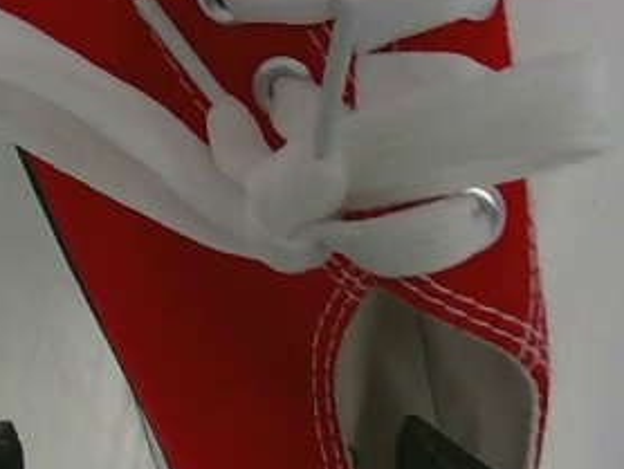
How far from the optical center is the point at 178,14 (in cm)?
13.4

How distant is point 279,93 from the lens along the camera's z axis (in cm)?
13.0

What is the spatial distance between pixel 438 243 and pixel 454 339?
2.7 cm

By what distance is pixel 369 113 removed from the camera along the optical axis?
0.388 feet

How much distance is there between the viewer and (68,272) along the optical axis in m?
0.178

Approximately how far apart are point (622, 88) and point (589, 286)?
4.7 centimetres

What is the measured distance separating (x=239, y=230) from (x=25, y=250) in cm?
6.6

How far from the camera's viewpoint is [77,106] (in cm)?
12.6

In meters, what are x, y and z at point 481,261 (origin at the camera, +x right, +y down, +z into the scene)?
(0.023, 0.004, 0.125)

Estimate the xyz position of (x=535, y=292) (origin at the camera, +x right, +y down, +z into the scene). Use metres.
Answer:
(0.032, 0.009, 0.130)

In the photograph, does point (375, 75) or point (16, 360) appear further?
point (16, 360)

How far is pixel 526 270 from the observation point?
0.421 ft

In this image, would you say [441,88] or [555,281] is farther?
[555,281]

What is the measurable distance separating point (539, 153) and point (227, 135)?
45 mm

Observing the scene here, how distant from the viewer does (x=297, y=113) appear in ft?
0.412

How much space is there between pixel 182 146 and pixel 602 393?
151 millimetres

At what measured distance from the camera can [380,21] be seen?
11.9 cm

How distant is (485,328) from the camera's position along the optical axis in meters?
0.128

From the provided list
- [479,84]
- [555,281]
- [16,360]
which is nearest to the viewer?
[479,84]

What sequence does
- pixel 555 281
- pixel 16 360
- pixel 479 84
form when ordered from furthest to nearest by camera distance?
pixel 555 281
pixel 16 360
pixel 479 84

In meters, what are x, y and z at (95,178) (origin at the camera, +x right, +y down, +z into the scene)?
(-0.033, -0.008, 0.133)

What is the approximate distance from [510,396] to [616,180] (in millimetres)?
94
